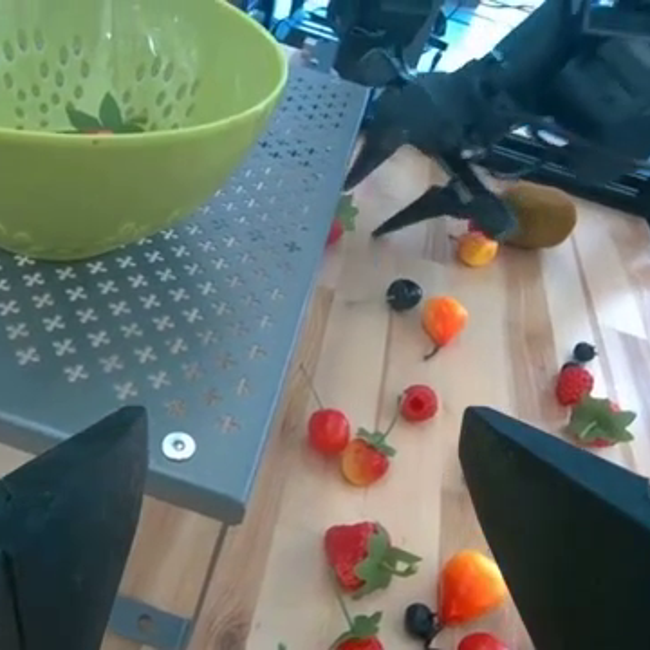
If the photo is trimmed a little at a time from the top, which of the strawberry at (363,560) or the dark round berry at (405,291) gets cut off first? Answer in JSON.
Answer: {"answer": "the dark round berry"}
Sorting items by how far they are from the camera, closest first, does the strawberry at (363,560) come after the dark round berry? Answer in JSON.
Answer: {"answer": "no"}
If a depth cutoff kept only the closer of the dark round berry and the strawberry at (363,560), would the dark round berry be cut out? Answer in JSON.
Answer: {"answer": "yes"}
